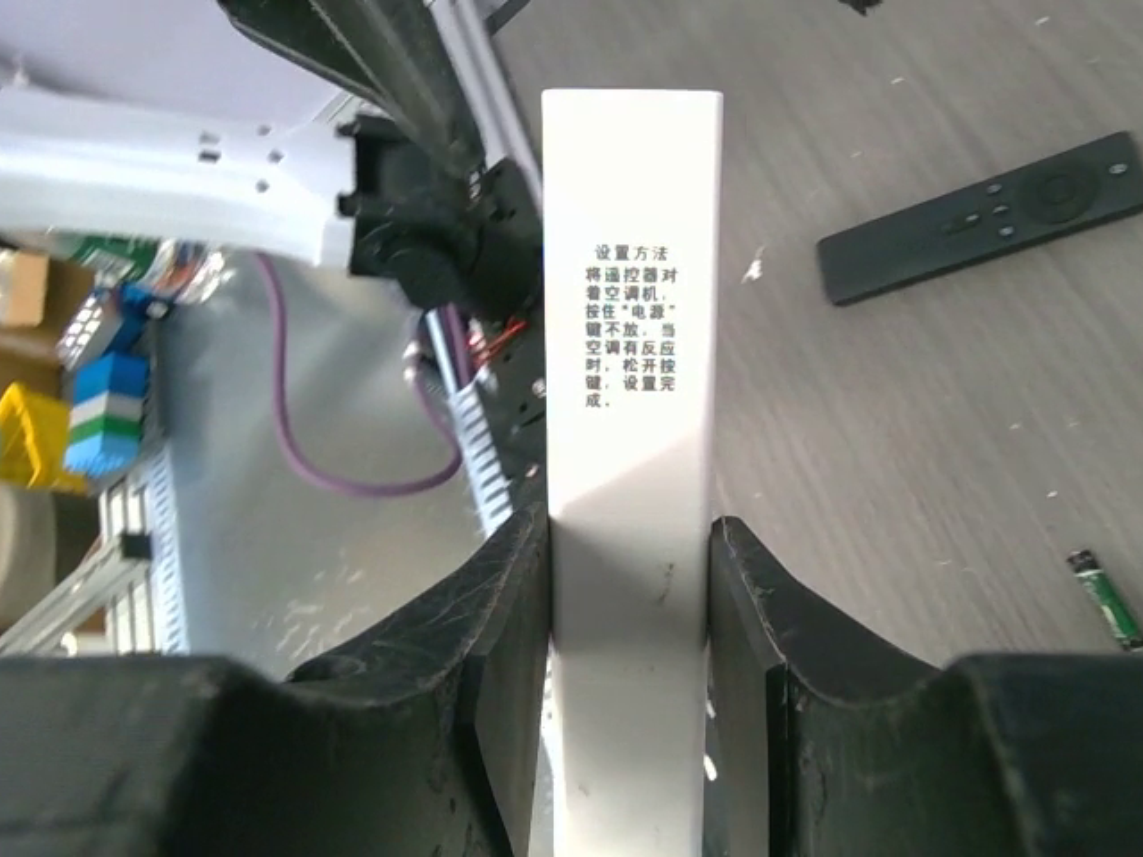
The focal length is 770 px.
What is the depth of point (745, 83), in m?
0.47
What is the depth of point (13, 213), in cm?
35.8
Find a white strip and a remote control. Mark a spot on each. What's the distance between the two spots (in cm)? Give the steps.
White strip: at (631, 141), depth ~ 12.3 cm
Remote control: at (1083, 188), depth ~ 34.8 cm
Offset across the image ~ 21.0 cm
Depth offset = 34.8 - 12.3 = 22.5 cm
Total distance = sqrt(offset across the image**2 + depth offset**2) = sqrt(21.0**2 + 22.5**2) = 30.8 cm
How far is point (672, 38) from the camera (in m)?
0.51
